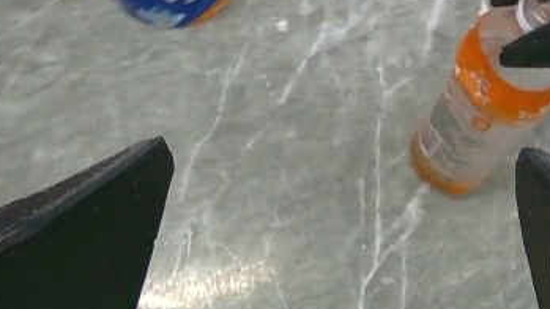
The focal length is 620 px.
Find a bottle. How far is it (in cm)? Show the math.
Position in the image: (487, 111)
Endpoints: (458, 49), (539, 117)
Size in pixels = sqrt((539 - 458)**2 + (117 - 49)**2) = 106 px
True size ~ 5.5 cm
Distance from the camera = focal length * true size / size in pixels = 620 * 5.5 / 106 = 32.2 cm
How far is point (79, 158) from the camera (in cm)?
44.7
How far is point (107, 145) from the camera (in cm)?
45.4
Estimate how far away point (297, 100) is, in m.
0.488
